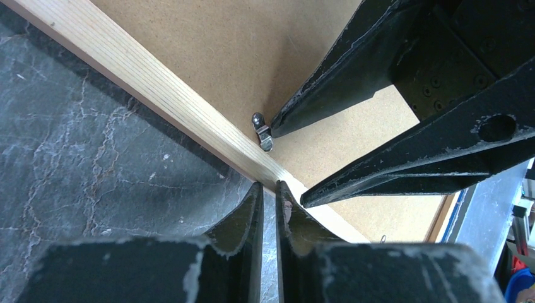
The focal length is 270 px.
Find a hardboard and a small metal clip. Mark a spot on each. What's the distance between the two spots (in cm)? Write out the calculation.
Hardboard: pixel (244, 47), depth ≈ 13.2 cm
Small metal clip: pixel (262, 129), depth ≈ 14.8 cm
Difference in the image plane ≈ 4.0 cm
Depth difference = 14.8 - 13.2 = 1.6 cm
Distance = sqrt(difference in the image plane^2 + depth difference^2) = sqrt(4.0^2 + 1.6^2) = 4.3 cm
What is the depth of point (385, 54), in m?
0.122
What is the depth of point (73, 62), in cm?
10.1
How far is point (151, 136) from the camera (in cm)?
12.3
